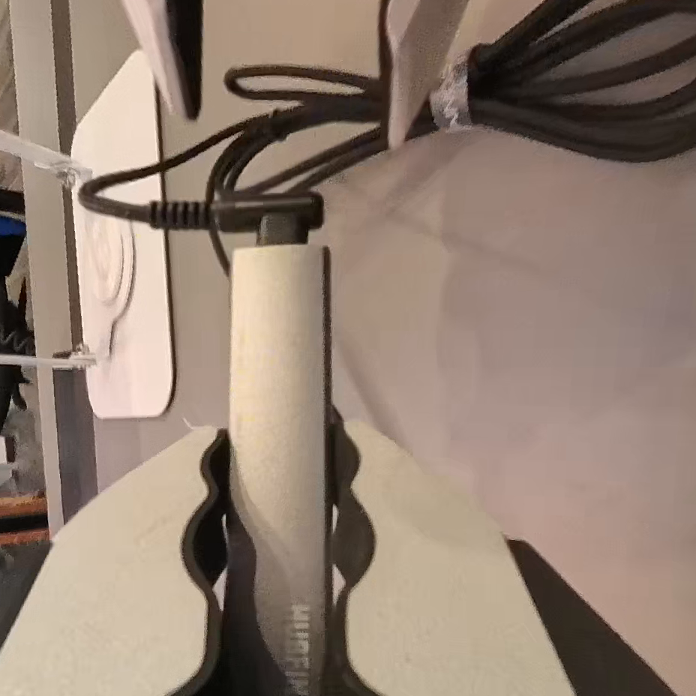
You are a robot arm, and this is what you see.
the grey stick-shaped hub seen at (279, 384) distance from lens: 12.3 cm.
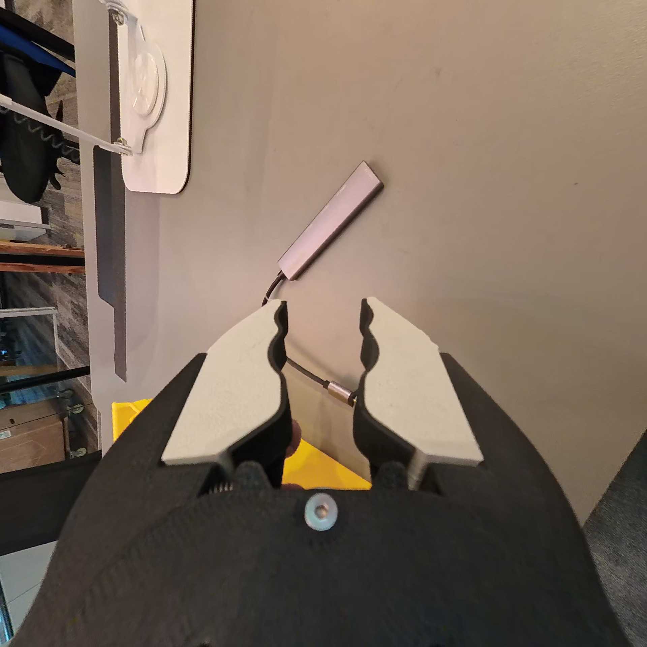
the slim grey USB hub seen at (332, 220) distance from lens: 20.6 cm.
